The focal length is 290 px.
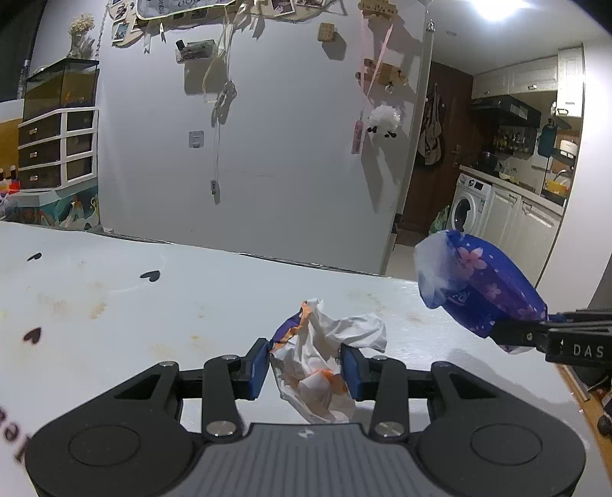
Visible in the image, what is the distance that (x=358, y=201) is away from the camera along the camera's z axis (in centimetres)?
86.1

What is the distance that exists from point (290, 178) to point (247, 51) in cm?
44.7

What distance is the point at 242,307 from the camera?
0.302m

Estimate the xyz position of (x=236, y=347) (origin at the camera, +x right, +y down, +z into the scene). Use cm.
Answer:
(-6.3, 6.2, 24.9)

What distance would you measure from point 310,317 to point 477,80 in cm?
332.3

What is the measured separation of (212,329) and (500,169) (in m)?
3.200

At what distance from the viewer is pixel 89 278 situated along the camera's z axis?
297 mm

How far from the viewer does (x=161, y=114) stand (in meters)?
0.760

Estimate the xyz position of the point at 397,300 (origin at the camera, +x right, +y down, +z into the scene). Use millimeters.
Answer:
(117, 27, 350)

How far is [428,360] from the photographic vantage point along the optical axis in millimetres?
258

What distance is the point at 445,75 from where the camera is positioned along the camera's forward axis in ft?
7.031

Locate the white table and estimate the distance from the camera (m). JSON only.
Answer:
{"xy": [114, 306], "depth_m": 0.266}

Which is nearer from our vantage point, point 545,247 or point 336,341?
point 336,341

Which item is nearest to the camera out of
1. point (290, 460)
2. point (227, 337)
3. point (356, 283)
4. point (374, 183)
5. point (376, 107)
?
point (290, 460)

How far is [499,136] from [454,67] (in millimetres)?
876

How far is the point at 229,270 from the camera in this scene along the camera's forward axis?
1.185 ft

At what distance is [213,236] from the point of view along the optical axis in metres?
0.966

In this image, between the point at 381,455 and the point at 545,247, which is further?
the point at 545,247
